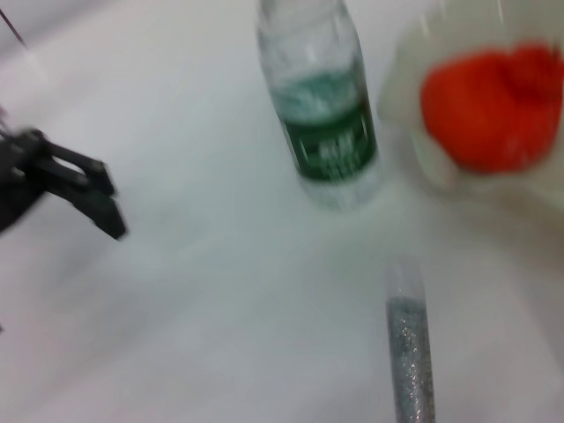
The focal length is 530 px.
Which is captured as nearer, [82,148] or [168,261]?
[168,261]

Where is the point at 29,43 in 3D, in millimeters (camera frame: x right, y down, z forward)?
(-325, -213, 679)

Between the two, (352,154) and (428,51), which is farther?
(428,51)

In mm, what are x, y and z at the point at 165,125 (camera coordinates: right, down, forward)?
(-113, -81, 495)

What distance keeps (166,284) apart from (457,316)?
7.67 inches

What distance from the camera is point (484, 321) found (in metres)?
0.30

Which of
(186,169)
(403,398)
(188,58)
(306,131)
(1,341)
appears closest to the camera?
(403,398)

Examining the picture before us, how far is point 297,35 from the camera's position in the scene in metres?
0.28

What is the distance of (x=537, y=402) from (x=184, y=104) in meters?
0.38

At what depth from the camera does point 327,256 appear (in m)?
0.35

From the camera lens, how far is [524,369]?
10.92 inches

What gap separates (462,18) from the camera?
0.39m

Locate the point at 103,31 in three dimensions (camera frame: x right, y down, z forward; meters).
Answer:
(-0.219, -0.216, 0.641)

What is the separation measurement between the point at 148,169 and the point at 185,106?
81 mm

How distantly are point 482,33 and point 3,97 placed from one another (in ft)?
1.67

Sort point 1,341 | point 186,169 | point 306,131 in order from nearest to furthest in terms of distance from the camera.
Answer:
point 306,131 < point 1,341 < point 186,169

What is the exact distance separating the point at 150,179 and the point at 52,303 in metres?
0.12

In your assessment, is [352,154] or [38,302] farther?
[38,302]

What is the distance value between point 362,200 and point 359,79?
0.299 feet

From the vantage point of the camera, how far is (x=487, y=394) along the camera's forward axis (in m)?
0.27

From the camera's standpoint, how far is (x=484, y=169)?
0.35 metres

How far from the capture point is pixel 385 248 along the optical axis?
1.139 feet

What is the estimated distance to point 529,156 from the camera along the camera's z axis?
33.7cm
